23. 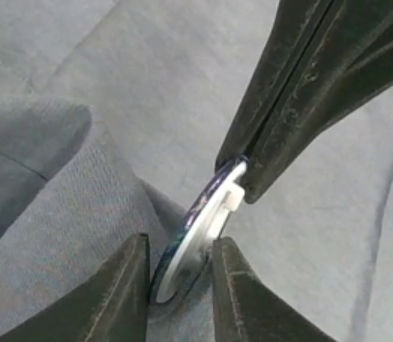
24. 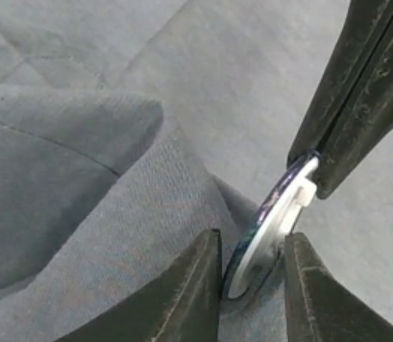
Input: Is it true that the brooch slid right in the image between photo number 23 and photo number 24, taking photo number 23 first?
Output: Yes.
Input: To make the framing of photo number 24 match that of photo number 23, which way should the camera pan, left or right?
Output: Right.
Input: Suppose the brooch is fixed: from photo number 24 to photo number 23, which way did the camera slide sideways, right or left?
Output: Right.
